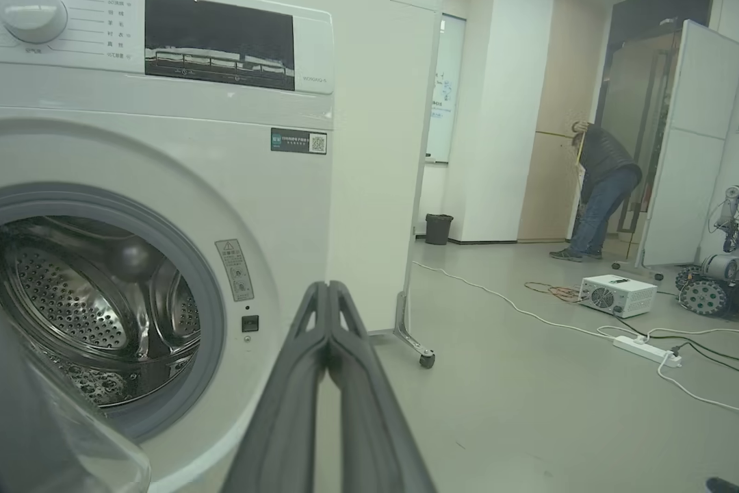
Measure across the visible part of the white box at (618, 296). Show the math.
Physical span ≈ 38.0 cm
Edge pixels: (580, 286), (651, 305)
Span in the image = sqrt((651 - 580)^2 + (305 - 286)^2) = 73 px
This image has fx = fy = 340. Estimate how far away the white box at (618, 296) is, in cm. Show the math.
Depth = focal length * physical span / span in the image = 340 * 38.0 / 73 = 177.0 cm
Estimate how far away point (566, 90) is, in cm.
323.4
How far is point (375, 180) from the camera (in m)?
1.170
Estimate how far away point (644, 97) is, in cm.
303.2
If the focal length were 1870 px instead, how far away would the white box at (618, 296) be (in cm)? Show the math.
Depth = focal length * physical span / span in the image = 1870 * 38.0 / 73 = 973.4 cm
